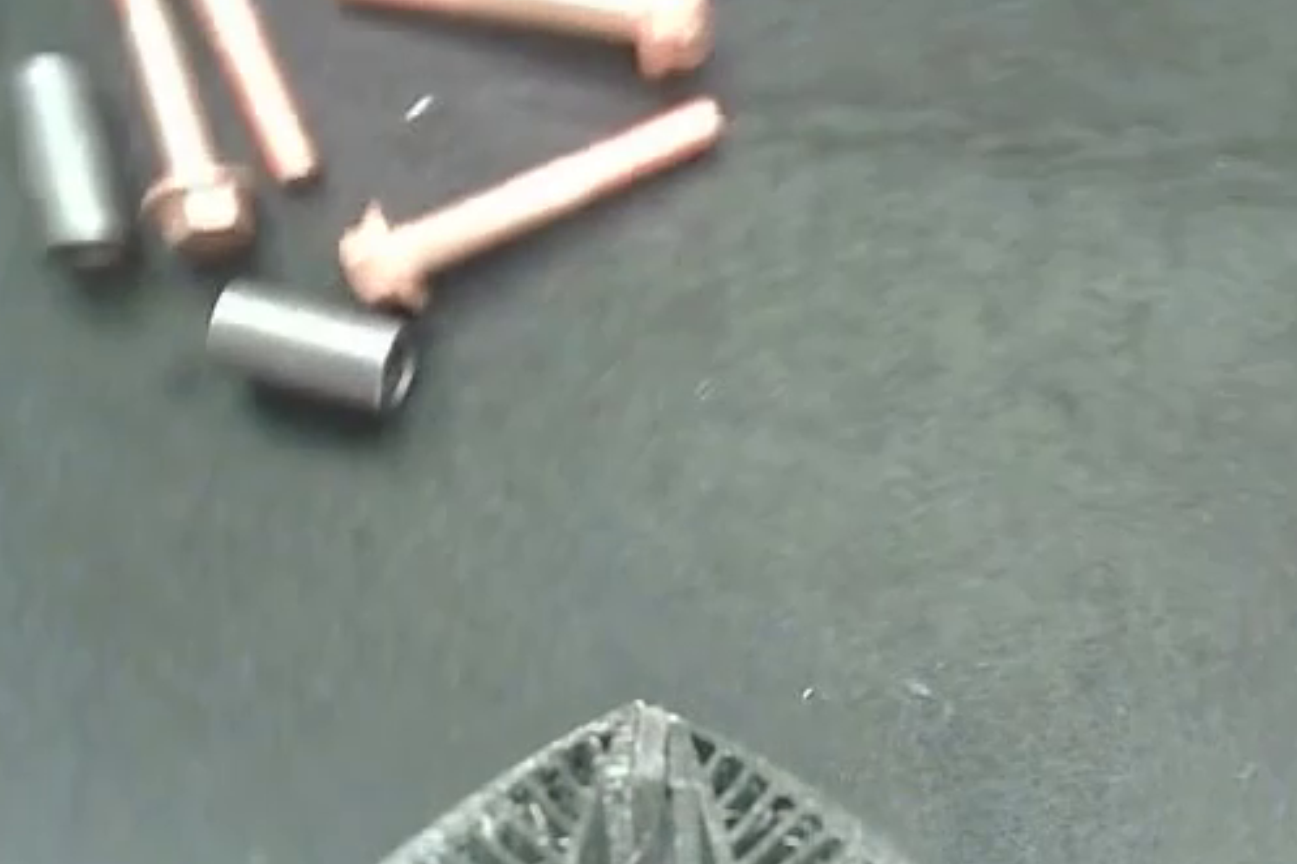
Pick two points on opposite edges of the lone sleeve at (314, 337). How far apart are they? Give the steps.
Physical span ≈ 1.8 cm
Edges: (300, 396), (322, 305)
Span in pixels = √((322 − 300)² + (396 − 305)²) = 94 px
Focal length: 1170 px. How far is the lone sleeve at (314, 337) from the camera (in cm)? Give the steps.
Distance from the camera = focal length × physical span / span in pixels = 1170 × 1.8 / 94 = 22.4 cm
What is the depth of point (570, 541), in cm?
23.2
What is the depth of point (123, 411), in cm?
23.4
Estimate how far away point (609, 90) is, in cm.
22.8
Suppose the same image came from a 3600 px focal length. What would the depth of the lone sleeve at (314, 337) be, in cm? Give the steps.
Distance from the camera = focal length × physical span / span in pixels = 3600 × 1.8 / 94 = 68.9 cm
